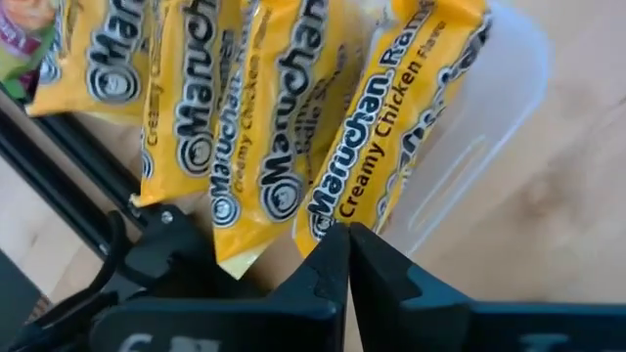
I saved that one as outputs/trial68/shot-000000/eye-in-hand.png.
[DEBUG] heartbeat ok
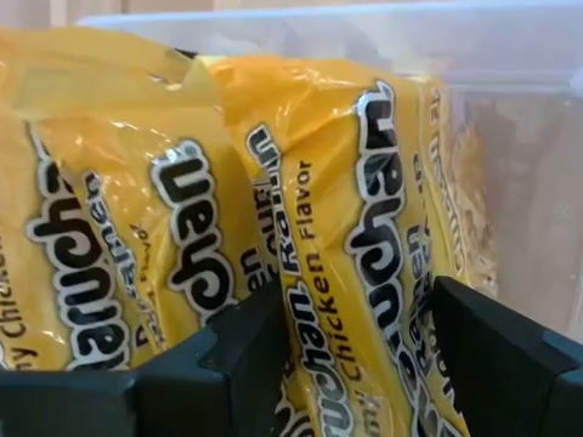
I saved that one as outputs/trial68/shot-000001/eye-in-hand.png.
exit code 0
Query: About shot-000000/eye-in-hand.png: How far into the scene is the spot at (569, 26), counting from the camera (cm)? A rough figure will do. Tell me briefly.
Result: It's about 18 centimeters away.
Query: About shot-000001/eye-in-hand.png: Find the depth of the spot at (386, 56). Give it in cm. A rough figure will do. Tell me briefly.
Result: The camera is 17 centimeters from the spot at (386, 56).
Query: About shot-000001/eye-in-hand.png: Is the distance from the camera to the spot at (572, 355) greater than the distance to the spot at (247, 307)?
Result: No.
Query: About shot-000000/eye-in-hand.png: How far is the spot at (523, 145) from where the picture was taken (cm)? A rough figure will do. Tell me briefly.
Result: Roughly 20 centimeters from the viewpoint.
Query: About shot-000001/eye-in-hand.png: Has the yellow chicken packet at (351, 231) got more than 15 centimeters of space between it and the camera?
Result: No.
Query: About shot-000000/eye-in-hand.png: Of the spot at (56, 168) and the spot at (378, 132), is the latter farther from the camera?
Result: No.
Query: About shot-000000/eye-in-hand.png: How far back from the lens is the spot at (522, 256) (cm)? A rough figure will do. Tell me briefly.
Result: Around 21 centimeters.
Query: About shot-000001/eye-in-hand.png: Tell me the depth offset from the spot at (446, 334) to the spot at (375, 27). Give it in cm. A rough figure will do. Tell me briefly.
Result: by 8 centimeters
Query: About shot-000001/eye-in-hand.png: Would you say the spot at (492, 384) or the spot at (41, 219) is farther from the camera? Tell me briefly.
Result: The spot at (41, 219) is deeper.
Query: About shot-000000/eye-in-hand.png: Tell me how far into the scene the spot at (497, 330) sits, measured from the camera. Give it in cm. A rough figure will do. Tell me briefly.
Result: 4 centimeters, roughly.
